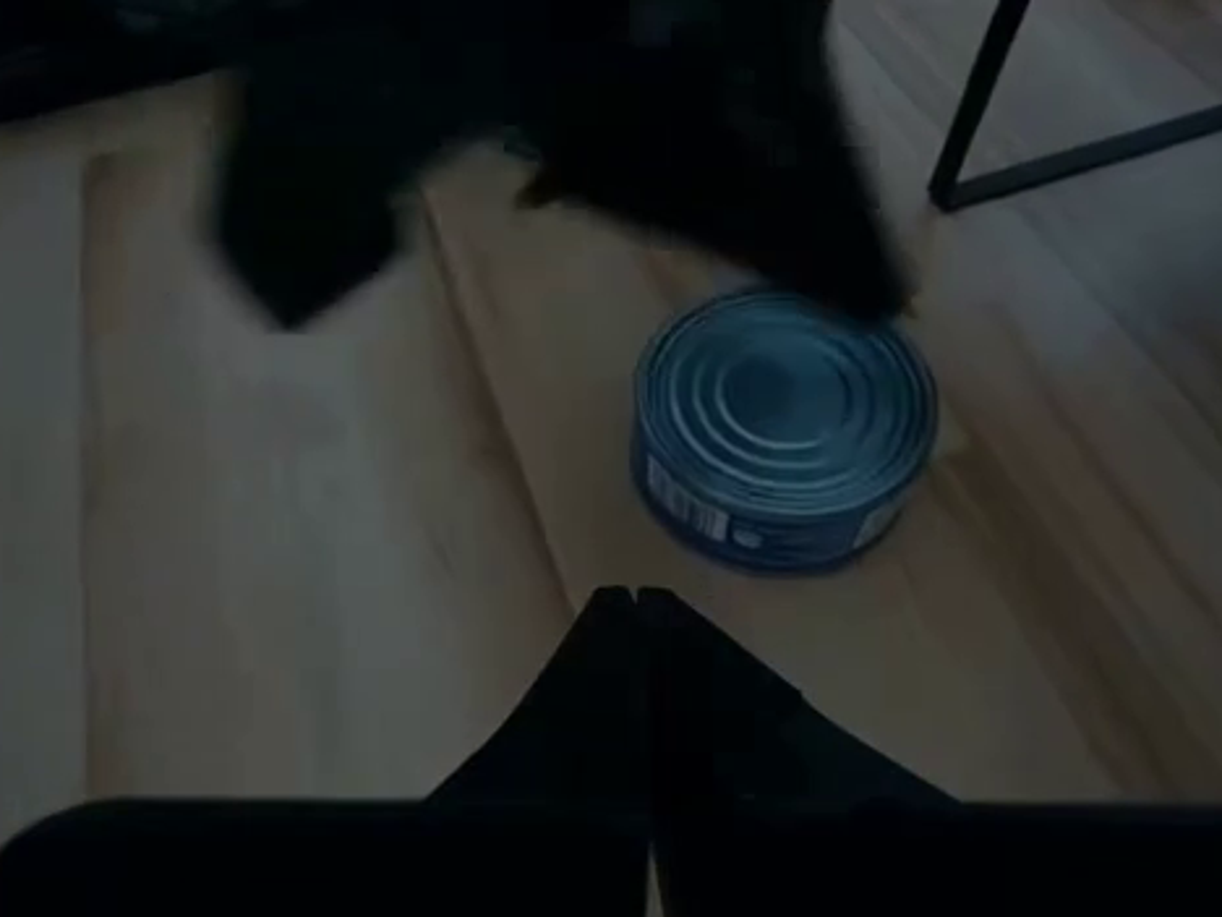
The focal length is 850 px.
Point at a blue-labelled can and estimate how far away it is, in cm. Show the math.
Pixel: (782, 427)
Edges: (636, 394), (920, 474)
Apparent size = √((920 - 636)² + (474 - 394)²) = 295 px
Real size ≈ 7.7 cm
Distance = focal length · real size / apparent size = 850 · 7.7 / 295 = 22.2 cm
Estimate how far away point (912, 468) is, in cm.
21.9
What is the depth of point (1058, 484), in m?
0.254
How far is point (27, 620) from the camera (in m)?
0.254
